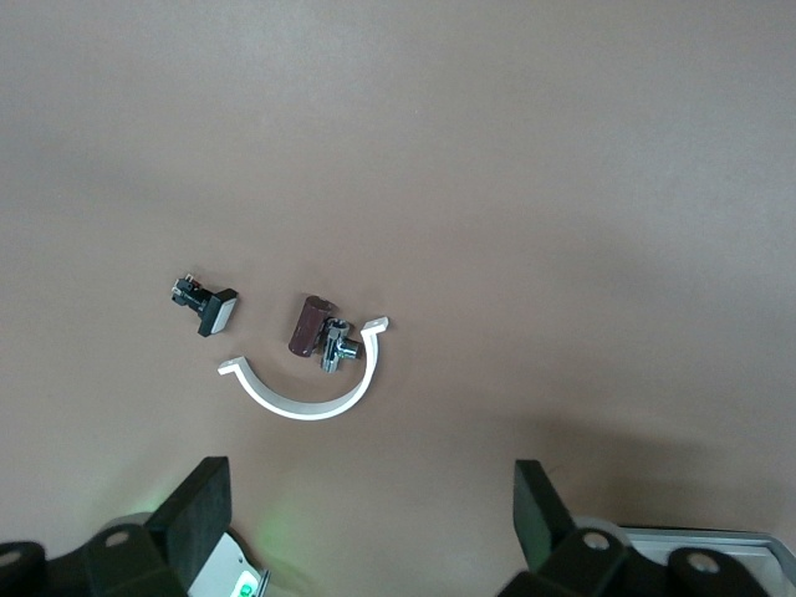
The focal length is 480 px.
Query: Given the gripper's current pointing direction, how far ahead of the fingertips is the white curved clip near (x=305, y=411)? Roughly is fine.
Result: Approx. 38 cm.
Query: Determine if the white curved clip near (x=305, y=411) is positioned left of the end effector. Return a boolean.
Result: true
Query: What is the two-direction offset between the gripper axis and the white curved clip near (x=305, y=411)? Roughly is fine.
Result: 10 cm left, then 9 cm down.
